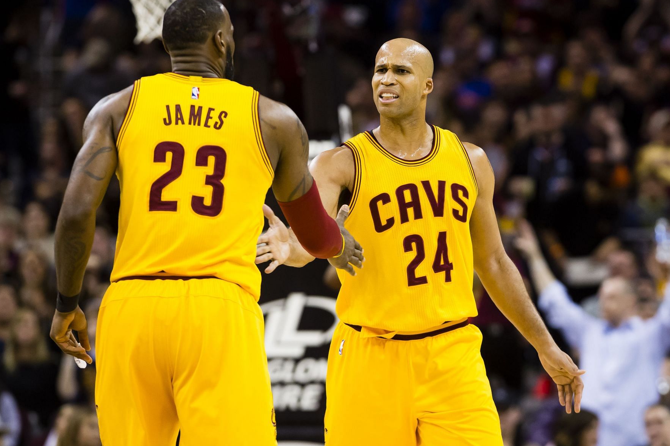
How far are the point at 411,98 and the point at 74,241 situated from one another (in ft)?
9.28

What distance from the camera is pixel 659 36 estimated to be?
2645 cm

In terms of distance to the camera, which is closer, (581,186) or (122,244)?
(122,244)

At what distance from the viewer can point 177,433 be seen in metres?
8.28

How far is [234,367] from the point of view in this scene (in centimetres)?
793

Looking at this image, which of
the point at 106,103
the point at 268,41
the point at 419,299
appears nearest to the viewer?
the point at 106,103

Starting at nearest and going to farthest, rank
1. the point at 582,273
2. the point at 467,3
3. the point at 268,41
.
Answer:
the point at 268,41 → the point at 582,273 → the point at 467,3

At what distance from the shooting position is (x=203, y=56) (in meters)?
8.44

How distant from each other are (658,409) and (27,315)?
7075 mm

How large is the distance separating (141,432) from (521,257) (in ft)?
41.1

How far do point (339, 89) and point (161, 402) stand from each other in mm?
8815

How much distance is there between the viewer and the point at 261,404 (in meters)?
8.03

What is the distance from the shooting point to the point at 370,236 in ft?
33.0

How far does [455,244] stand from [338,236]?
1.22 meters

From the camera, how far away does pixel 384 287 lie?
32.6 feet

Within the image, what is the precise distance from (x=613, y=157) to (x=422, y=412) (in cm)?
1409

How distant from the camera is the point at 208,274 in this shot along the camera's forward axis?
802 centimetres

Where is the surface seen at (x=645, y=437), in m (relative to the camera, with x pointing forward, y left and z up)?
(16.98, -2.58, -1.78)

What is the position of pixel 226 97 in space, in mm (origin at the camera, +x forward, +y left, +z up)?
(8206, 434, 502)

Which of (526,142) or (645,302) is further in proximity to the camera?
(526,142)

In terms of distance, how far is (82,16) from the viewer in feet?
94.9

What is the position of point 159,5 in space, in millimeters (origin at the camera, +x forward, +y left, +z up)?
(12914, 1104, 1369)

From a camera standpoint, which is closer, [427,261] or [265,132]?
[265,132]
